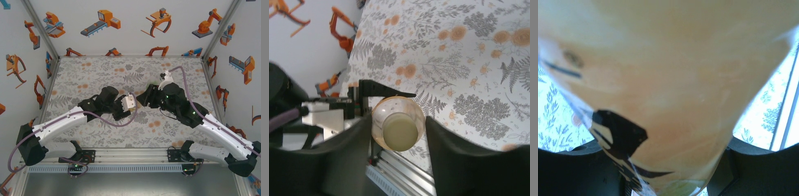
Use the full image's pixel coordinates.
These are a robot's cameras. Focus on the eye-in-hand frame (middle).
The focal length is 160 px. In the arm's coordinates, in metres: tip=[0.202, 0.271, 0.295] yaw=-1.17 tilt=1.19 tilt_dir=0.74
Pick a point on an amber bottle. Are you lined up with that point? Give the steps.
Amber bottle: at (377, 122)
Where the gripper would land if it went straight down: (398, 117)
Offset right in the picture ≈ -0.025 m
Offset up in the picture ≈ -0.005 m
Picture right, in the arm's axes = (cos(yaw), sin(yaw)) = (cos(-1.17), sin(-1.17)) = (0.390, -0.921)
Picture up, in the arm's axes = (-sin(yaw), cos(yaw)) = (0.921, 0.390)
Move = offset right × picture right + offset up × picture up = -0.025 × (0.390, -0.921) + (-0.005) × (0.921, 0.390) = (-0.014, 0.021) m
New position = tip + move = (0.202, 0.271) + (-0.014, 0.021) = (0.188, 0.292) m
Length of the move = √((-0.014)² + 0.021²) = 0.025 m
Lined up (within 0.02 m)? 0.025 ≥ 0.02, so no
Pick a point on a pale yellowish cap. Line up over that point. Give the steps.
Pale yellowish cap: at (399, 131)
Where the gripper would land if it went straight down: (398, 117)
Offset right in the picture ≈ 0.011 m
Offset up in the picture ≈ -0.012 m
Picture right, in the arm's axes = (cos(yaw), sin(yaw)) = (cos(-1.17), sin(-1.17)) = (0.390, -0.921)
Picture up, in the arm's axes = (-sin(yaw), cos(yaw)) = (0.921, 0.390)
Move = offset right × picture right + offset up × picture up = 0.011 × (0.390, -0.921) + (-0.012) × (0.921, 0.390) = (-0.007, -0.015) m
New position = tip + move = (0.202, 0.271) + (-0.007, -0.015) = (0.195, 0.256) m
Length of the move = √((-0.007)² + (-0.015)²) = 0.017 m
Lined up before the move (within 0.02 m)? 0.017 < 0.02, so yes
